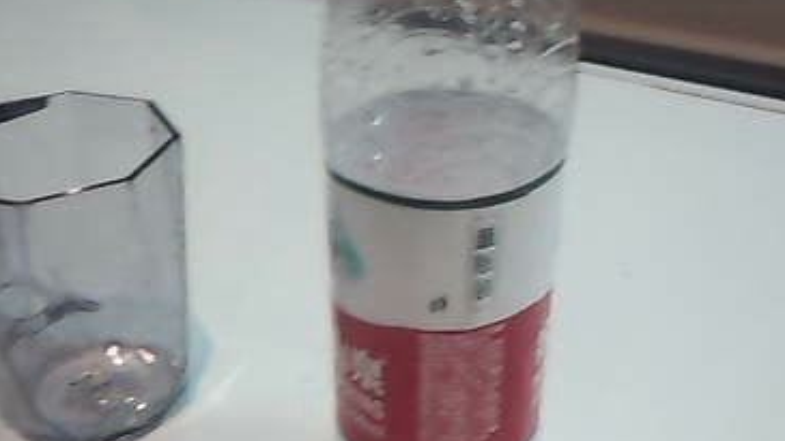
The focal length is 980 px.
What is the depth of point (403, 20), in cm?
21.0
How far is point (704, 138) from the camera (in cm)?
53.9
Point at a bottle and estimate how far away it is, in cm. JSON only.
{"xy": [452, 37], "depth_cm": 21.0}
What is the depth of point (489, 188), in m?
0.23
